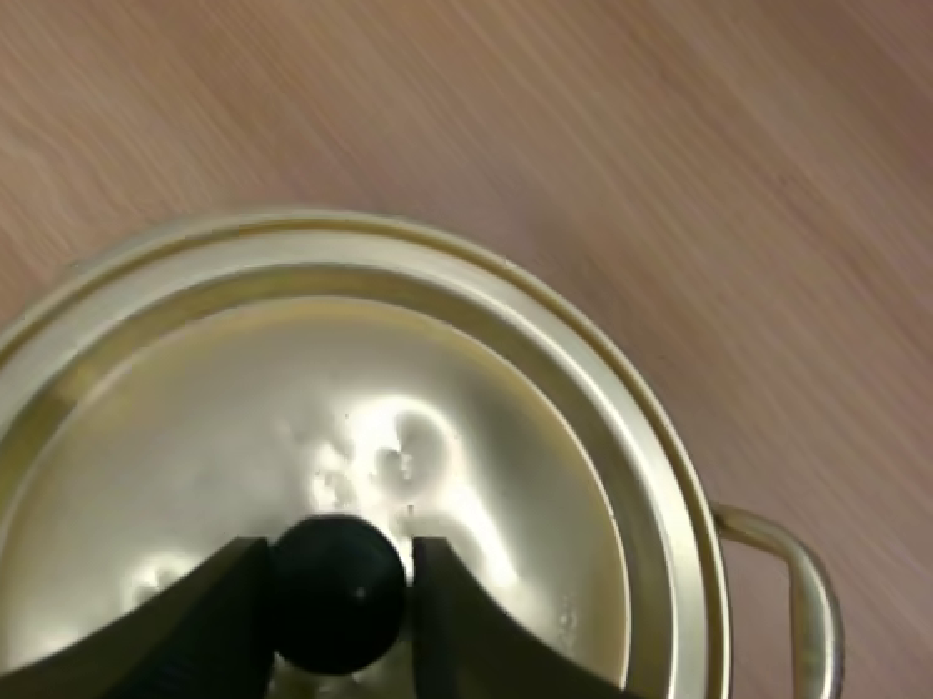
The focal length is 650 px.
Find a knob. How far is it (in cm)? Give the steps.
Position in the image: (341, 576)
Edge pixels: (336, 514), (340, 674)
Size in pixels = sqrt((340 - 336)**2 + (674 - 514)**2) = 160 px
Physical size ~ 2.9 cm
Depth = focal length * physical size / size in pixels = 650 * 2.9 / 160 = 11.8 cm
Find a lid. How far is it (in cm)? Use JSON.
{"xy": [416, 419], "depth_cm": 14.3}
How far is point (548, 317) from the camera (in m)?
0.148
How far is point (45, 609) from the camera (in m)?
0.126
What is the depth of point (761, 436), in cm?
23.8
